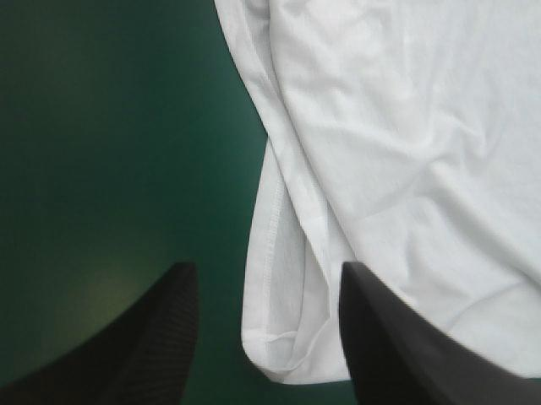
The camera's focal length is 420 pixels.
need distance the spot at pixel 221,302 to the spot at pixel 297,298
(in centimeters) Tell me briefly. roughly 5.8cm
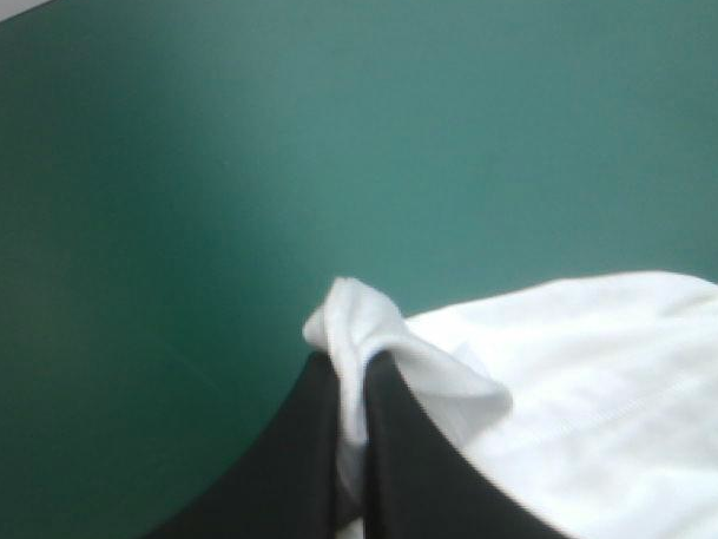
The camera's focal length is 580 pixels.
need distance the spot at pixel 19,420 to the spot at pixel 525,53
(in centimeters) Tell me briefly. roughly 35.4cm
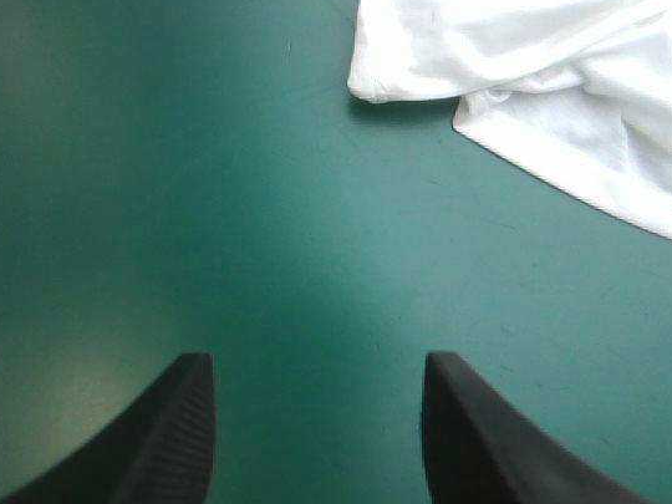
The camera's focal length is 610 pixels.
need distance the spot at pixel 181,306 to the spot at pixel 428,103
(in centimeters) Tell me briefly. roughly 17.6cm
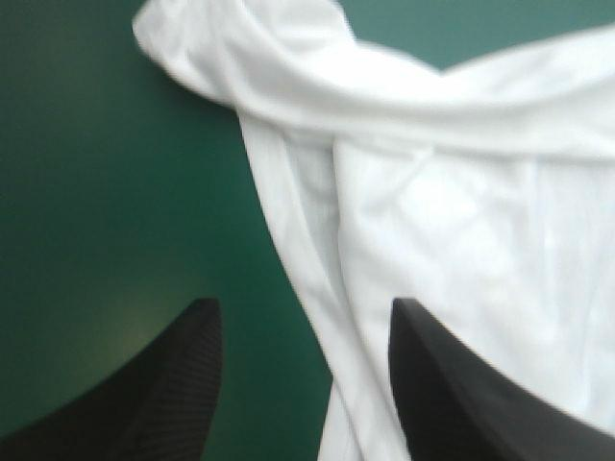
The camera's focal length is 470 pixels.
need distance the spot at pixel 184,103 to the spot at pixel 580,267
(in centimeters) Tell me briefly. roughly 22.8cm
